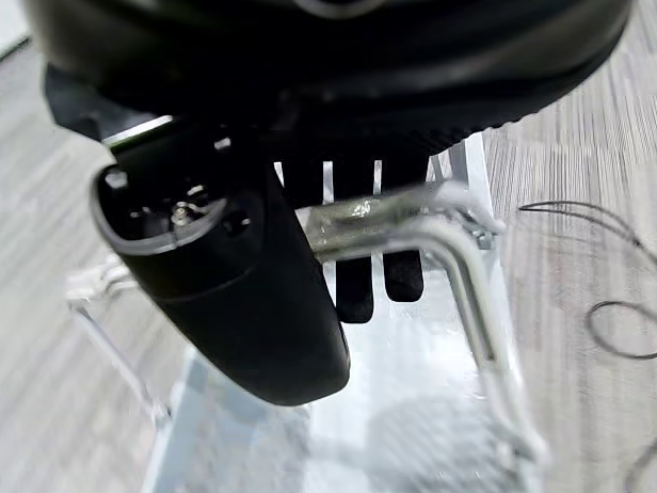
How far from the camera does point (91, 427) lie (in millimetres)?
660

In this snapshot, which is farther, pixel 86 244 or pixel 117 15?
pixel 86 244

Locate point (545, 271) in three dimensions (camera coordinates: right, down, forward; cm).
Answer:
(45.4, 5.3, 67.6)

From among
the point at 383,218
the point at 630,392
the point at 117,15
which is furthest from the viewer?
the point at 630,392

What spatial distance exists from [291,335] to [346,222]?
1.43 inches

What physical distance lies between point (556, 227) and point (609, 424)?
411mm

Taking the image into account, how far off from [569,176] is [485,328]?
0.951 m

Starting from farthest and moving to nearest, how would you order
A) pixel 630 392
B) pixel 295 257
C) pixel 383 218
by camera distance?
pixel 630 392
pixel 383 218
pixel 295 257

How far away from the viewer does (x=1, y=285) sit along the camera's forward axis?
1.015 m

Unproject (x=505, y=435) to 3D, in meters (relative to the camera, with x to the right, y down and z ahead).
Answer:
(0.061, 0.066, 0.110)

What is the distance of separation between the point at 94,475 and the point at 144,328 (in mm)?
309

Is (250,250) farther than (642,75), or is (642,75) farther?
(642,75)

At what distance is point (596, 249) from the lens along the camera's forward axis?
687mm

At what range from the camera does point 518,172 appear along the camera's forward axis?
868 mm

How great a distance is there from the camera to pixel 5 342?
86.1 centimetres

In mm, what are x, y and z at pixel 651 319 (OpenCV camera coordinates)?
(585, 133, 576)

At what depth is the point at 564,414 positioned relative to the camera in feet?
1.696

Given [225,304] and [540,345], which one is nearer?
[225,304]

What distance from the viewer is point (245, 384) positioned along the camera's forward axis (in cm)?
7.7

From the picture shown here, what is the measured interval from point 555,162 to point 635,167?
0.570 feet

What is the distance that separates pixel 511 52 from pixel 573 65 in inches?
0.56

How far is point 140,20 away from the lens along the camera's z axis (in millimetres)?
43

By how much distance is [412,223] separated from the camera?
0.084 metres
